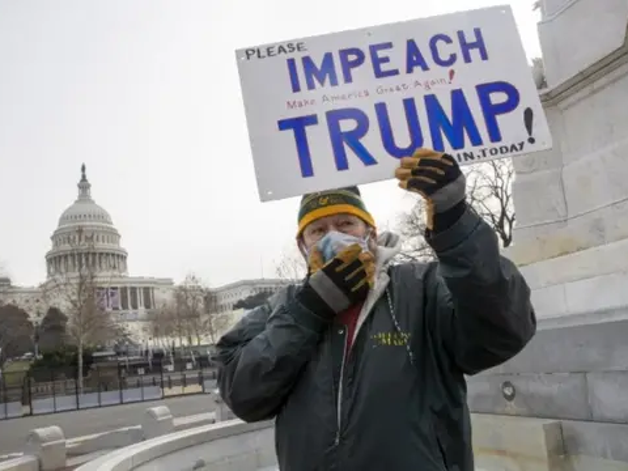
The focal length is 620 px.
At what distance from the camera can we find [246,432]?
725 cm

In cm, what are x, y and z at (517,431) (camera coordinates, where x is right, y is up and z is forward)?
(144, -138, 433)

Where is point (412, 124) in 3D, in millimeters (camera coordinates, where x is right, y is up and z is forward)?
(422, 472, 2636)

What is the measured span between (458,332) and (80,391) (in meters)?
33.2

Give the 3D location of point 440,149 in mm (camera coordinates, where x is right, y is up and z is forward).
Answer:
(530, 360, 2589)

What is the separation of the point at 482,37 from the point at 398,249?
3.93ft

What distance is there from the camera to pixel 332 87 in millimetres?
2778

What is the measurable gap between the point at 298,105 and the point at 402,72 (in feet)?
1.60

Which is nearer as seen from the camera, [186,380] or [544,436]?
[544,436]

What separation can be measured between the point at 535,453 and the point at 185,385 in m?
29.5

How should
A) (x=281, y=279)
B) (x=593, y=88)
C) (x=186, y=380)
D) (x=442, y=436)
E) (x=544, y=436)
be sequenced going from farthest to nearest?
(x=281, y=279), (x=186, y=380), (x=593, y=88), (x=544, y=436), (x=442, y=436)

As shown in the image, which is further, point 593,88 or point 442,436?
point 593,88

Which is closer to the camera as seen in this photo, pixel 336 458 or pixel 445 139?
pixel 336 458

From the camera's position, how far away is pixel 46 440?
10593 millimetres

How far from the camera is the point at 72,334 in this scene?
51731 millimetres

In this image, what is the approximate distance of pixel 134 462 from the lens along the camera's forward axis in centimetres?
561

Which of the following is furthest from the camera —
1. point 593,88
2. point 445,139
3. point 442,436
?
point 593,88

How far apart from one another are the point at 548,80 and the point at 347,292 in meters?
5.46

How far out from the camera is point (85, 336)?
4585cm

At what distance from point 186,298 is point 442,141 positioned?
7227 cm

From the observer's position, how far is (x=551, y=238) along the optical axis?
216 inches

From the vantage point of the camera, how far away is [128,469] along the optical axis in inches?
212

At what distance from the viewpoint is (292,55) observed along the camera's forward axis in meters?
2.89
